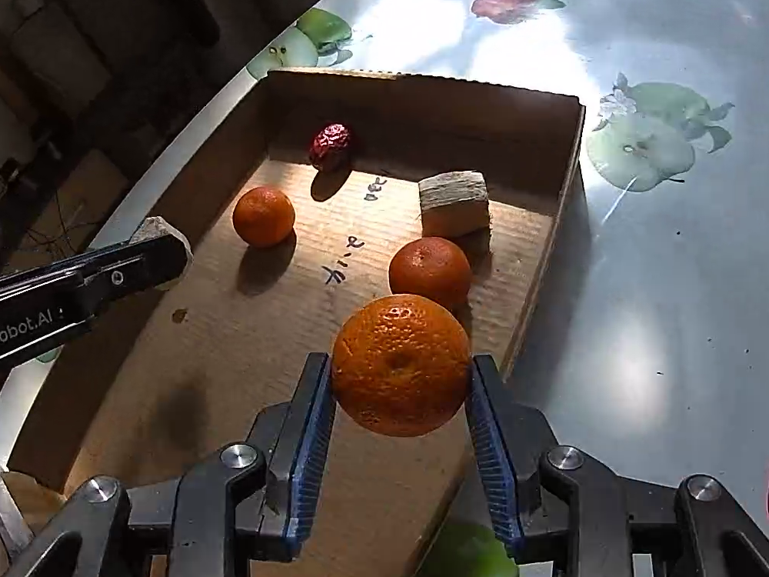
Would the beige chunk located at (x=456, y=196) lead if the beige chunk and the orange located at (x=401, y=359) got reeled in toward the camera together?
Options: yes | no
-> no
If the photo were read like a map with north at the top, which of the beige chunk or the orange located at (x=401, y=359) would be further south?
Options: the beige chunk | the orange
-> the orange
If each object's y is its pixel distance from the top edge of the image, which is nearer zero, the orange located at (x=401, y=359) or the beige chunk?
Options: the beige chunk | the orange
-> the beige chunk
